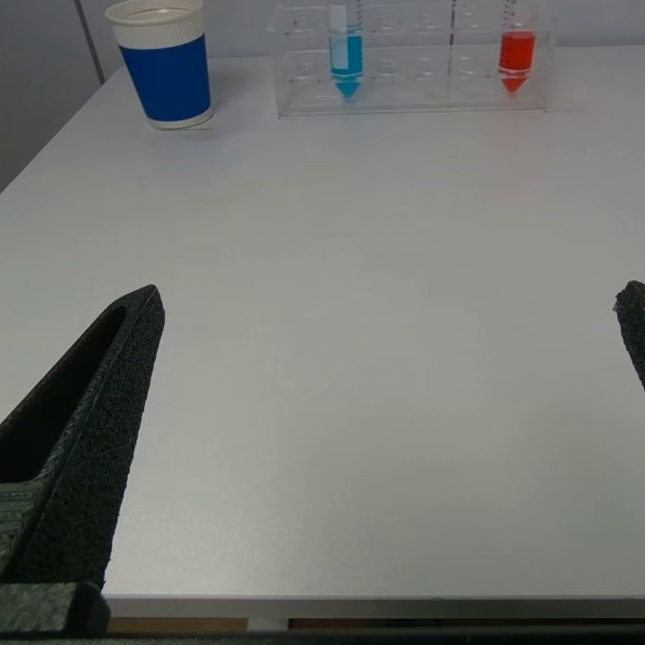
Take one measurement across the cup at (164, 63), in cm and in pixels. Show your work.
True size: about 6.7 cm
Opposite edges: (125, 66), (207, 60)
Apparent size = sqrt((207 - 125)^2 + (66 - 60)^2) = 82 px
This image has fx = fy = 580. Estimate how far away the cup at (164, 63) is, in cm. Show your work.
Depth = focal length * true size / apparent size = 580 * 6.7 / 82 = 47.4 cm
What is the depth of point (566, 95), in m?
0.533
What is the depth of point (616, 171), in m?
0.425
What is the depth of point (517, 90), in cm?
51.3
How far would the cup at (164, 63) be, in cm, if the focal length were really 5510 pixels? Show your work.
Depth = focal length * true size / apparent size = 5510 * 6.7 / 82 = 450.2 cm
